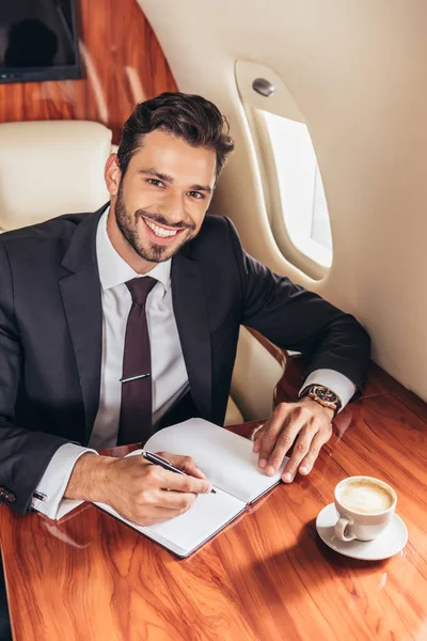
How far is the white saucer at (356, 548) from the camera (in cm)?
133.7
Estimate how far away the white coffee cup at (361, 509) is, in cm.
132.2
